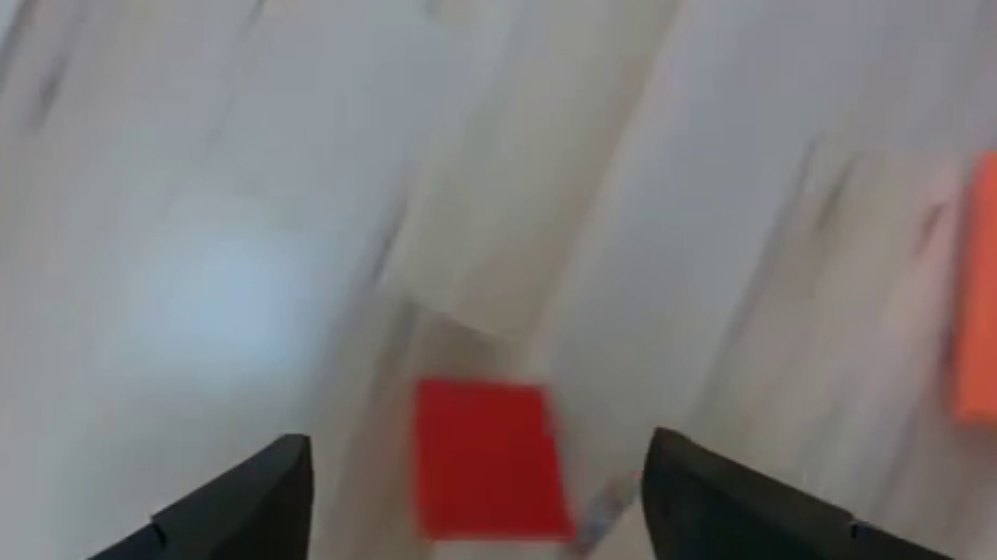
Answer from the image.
forward distance from the fingertips along the gripper's pointing direction to the small red block (millimetres) = 39
the small red block lateral position vs fingertips (millimetres) = right: 6
